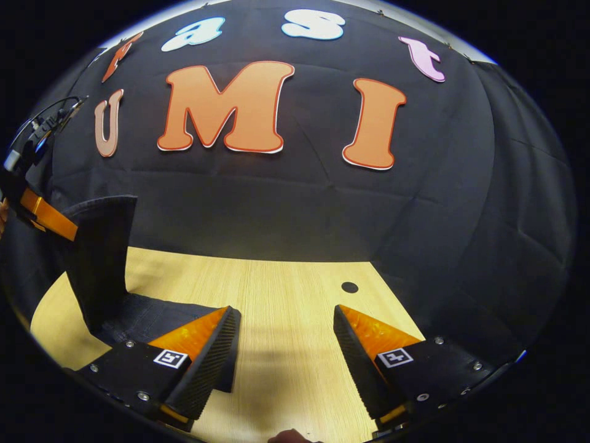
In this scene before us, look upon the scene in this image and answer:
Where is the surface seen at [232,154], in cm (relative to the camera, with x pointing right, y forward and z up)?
(-15.3, 44.5, 19.1)

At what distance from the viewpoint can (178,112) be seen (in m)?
0.366

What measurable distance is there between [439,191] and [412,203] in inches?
4.95

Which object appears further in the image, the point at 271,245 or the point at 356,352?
the point at 271,245

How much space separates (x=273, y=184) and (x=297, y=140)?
14.0 centimetres

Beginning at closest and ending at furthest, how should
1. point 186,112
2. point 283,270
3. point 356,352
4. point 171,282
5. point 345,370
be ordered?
point 356,352 → point 345,370 → point 186,112 → point 171,282 → point 283,270

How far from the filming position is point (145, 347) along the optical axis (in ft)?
0.189

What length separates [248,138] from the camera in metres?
0.425

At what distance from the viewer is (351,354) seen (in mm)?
91

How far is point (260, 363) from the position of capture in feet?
0.921

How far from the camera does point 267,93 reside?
1.210 ft

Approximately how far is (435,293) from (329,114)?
0.875 meters

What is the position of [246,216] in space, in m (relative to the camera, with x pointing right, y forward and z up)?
(-0.134, 0.538, 0.017)

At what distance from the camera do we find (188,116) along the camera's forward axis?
37.9 cm

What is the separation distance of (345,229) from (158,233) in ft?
1.991

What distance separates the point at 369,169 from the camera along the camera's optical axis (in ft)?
1.595

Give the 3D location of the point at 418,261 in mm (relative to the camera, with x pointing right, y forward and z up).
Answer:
(473, 627, -165)

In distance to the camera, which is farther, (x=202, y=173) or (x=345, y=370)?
(x=202, y=173)

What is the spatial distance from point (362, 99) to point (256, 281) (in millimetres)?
623

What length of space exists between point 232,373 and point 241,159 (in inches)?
20.95

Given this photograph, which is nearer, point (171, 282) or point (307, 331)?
point (307, 331)

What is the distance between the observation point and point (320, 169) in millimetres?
481

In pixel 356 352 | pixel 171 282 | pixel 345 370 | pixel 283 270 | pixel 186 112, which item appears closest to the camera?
pixel 356 352
